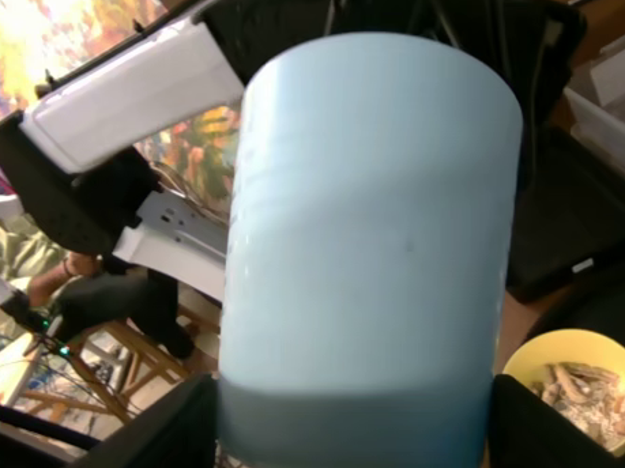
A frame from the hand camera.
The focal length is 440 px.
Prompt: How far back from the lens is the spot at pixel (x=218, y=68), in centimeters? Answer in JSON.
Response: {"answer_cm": 27.3}

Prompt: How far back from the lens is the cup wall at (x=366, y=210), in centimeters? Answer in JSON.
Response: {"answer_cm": 7.7}

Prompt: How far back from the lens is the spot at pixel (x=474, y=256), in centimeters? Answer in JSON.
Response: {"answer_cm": 8.1}

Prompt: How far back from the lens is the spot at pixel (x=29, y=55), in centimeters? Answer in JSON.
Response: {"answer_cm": 233.8}

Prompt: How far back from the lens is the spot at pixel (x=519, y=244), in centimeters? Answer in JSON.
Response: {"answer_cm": 55.9}

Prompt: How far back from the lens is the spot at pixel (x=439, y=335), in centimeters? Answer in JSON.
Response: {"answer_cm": 7.7}

